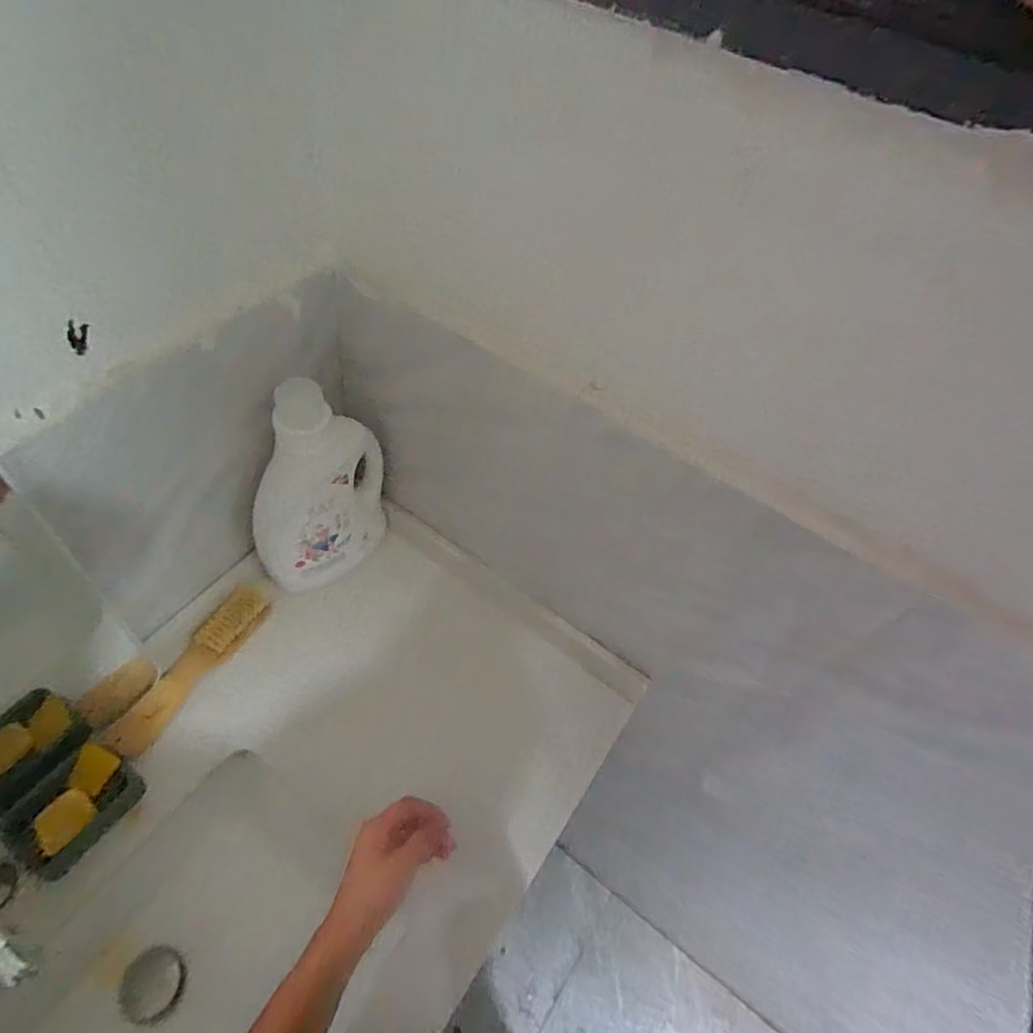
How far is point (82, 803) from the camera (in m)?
0.626
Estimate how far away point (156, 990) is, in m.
0.680
